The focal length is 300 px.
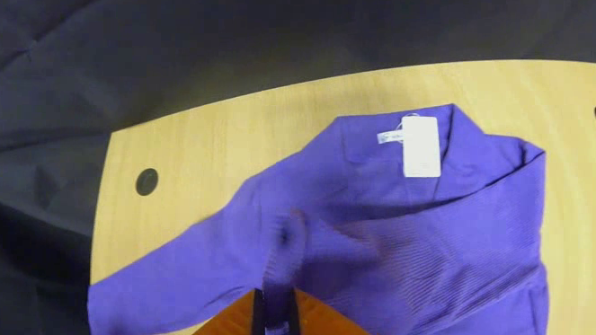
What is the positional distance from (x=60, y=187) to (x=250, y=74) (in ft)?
1.825

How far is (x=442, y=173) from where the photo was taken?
1.137 ft

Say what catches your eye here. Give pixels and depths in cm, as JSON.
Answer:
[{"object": "purple garment", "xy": [432, 251], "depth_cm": 29.6}, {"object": "wooden table", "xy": [189, 152], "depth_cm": 46.3}]

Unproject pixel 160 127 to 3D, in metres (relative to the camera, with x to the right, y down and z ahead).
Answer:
(-0.261, -0.091, 0.504)

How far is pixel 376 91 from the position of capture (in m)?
0.427

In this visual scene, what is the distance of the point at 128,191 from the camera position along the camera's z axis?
46.4 centimetres

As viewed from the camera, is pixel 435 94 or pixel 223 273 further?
pixel 435 94

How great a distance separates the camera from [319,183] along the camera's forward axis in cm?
37.0

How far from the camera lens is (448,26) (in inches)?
11.68

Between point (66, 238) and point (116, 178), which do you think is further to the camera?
point (66, 238)

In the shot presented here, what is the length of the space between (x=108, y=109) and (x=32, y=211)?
1.579 ft

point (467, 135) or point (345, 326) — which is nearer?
point (345, 326)

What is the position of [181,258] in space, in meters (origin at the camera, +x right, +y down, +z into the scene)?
(-0.168, 0.151, 0.378)

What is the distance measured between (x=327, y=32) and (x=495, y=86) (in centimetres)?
30.3

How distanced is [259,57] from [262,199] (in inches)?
8.35

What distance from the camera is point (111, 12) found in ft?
0.657

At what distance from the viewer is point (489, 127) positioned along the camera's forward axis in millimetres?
360

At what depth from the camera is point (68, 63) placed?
0.249m
